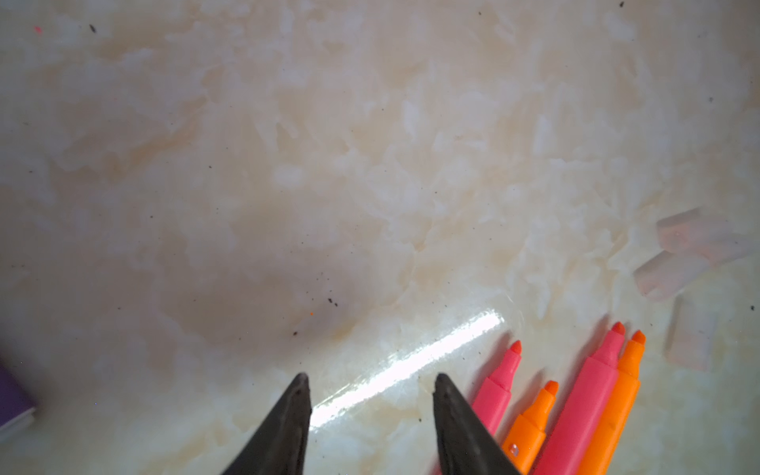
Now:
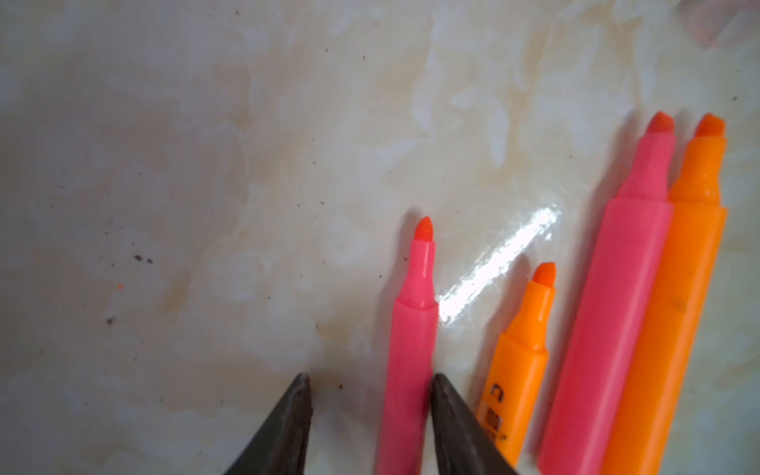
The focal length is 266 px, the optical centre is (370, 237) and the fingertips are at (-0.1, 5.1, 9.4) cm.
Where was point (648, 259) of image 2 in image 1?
[602, 397]
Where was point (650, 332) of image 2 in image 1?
[596, 438]
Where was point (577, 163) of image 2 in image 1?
[576, 331]
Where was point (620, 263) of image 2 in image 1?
[589, 394]
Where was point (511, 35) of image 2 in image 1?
[561, 256]
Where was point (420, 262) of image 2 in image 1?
[510, 363]
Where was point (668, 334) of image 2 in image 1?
[605, 441]
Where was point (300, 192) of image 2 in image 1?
[436, 295]
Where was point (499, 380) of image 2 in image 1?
[515, 442]
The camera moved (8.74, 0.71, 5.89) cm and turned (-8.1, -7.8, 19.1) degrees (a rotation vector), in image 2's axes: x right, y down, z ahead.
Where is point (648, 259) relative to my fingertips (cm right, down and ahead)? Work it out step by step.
Match in image 1: (602, 397)
Lens distortion: small
With the camera's turn undone = (602, 397) rotated by (8.1, 7.8, -19.1) degrees = (698, 274)
Shift in x = 698 - 648 = 50 px
Pixels from centre = 698 - 370 = 328 px
Depth = (focal length × move right - pixels from centre × move ahead) / shift = (266 × 8.74 - 328 × 5.89) / 50 = (2324.84 - 1931.92) / 50 = 392.92 / 50 = 7.9 cm
Right of the camera = (x - centre x) × depth / focal length = (648 - 370) × 7.9 / 266 = 8.3 cm
Down from the camera = (y - centre y) × depth / focal length = (259 - 237) × 7.9 / 266 = 0.7 cm
From the fingertips = (right, down, depth) - fingertips = (8.3, 0.7, 7.9) - (-0.1, 5.1, 9.4) = (8.4, -4.4, -1.5) cm
Between the fingers? no
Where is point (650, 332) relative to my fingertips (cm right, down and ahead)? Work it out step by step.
Match in image 1: (596, 438)
Lens distortion: small, but non-square pixels can throw off triangulation
Depth by eye ≈ 8.5 cm
Right of the camera = (x - centre x) × depth / focal length = (650 - 370) × 8.5 / 266 = 8.9 cm
Down from the camera = (y - centre y) × depth / focal length = (332 - 237) × 8.5 / 266 = 3.0 cm
From the fingertips = (right, down, depth) - fingertips = (8.9, 3.0, 8.5) - (-0.1, 5.1, 9.4) = (9.0, -2.1, -0.9) cm
Between the fingers? no
